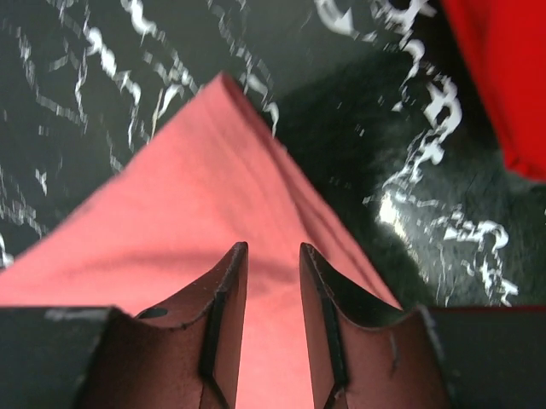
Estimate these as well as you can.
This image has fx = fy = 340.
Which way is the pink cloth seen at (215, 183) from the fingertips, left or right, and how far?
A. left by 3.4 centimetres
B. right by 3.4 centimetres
A.
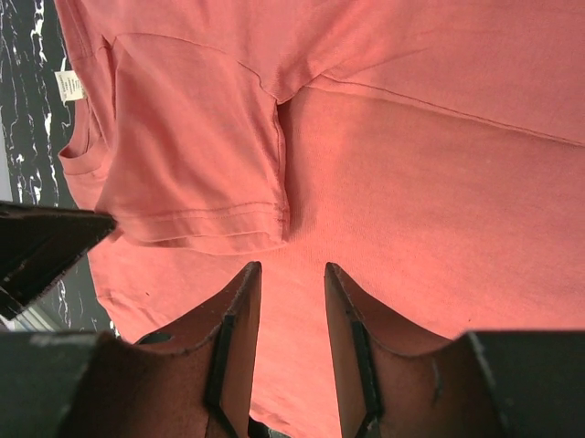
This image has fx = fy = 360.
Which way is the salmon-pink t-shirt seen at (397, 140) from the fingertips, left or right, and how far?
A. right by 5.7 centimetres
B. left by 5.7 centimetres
A.
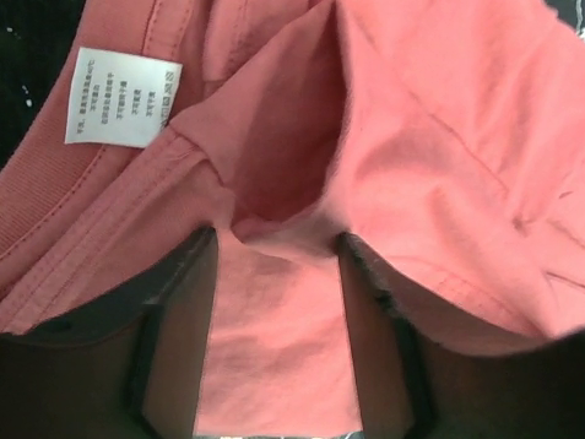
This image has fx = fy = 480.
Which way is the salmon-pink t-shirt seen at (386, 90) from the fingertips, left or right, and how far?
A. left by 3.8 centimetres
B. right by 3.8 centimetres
B.
